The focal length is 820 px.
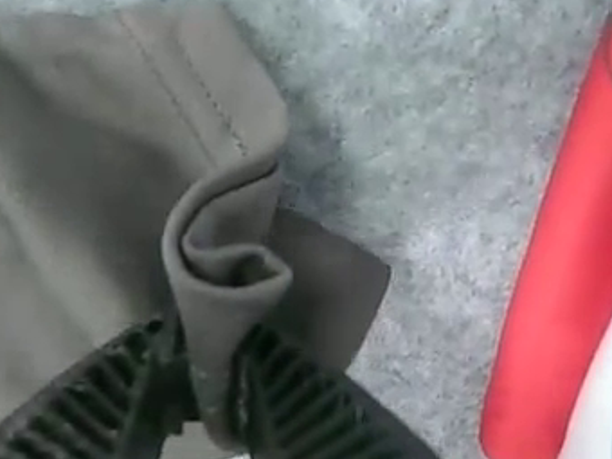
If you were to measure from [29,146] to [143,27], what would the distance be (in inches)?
1.34

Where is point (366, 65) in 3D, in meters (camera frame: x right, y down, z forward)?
(0.012, -0.034, 0.170)

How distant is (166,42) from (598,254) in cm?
9.8

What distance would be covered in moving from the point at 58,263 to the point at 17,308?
0.017 m

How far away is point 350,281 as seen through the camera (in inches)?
7.12

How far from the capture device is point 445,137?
0.176 m

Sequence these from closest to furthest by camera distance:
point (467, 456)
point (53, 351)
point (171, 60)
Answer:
point (171, 60)
point (53, 351)
point (467, 456)

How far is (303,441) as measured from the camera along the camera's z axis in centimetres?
10.4

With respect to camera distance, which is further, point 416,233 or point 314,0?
point 416,233

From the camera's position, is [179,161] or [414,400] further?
[414,400]

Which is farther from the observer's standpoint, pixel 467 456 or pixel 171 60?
pixel 467 456

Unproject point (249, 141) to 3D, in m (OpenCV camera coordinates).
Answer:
(-0.012, -0.018, 0.166)

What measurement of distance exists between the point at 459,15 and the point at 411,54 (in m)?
0.012

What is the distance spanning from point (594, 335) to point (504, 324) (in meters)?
0.020

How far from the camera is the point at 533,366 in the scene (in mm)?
180

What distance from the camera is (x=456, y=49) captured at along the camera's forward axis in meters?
0.169

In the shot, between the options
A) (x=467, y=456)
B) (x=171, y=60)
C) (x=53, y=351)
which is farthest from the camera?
(x=467, y=456)

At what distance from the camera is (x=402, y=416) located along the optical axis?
0.202 meters

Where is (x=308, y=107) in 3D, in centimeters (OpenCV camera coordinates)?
(0.1, -2.6, 17.2)

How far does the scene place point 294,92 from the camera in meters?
0.171

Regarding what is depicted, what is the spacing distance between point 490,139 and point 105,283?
88 mm

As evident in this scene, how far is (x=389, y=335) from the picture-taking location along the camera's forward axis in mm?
194

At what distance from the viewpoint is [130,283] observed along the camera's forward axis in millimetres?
175
